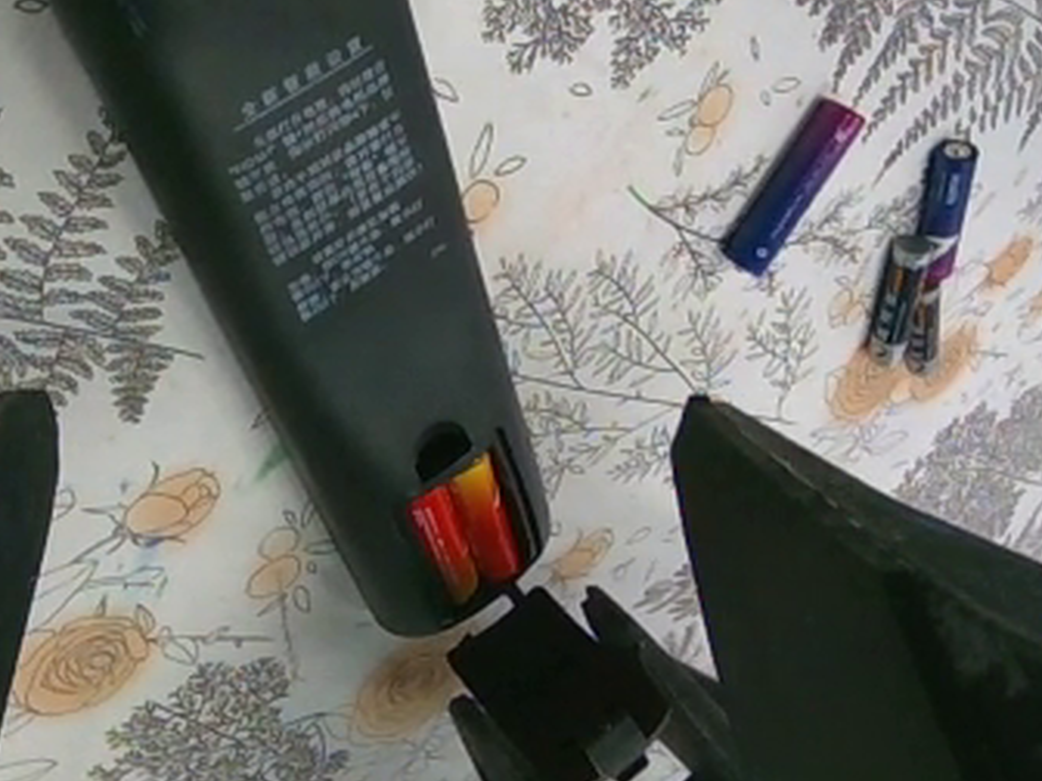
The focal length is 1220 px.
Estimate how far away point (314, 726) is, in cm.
29.7
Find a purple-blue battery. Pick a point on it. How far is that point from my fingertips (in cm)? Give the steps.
Where the fingertips would meet: at (364, 425), depth ≈ 14.9 cm
Purple-blue battery: at (829, 128), depth ≈ 27.0 cm
Ahead = object depth - fingertip depth = 27.0 - 14.9 = 12.1 cm
Right of the fingertips ≈ 10.2 cm
Down from the fingertips ≈ -5.1 cm
Straight-line distance = sqrt(ahead^2 + right^2 + down^2) = sqrt(12.1^2 + 10.2^2 + (-5.1)^2) = 16.6 cm
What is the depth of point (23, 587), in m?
0.14
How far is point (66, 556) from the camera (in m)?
0.22
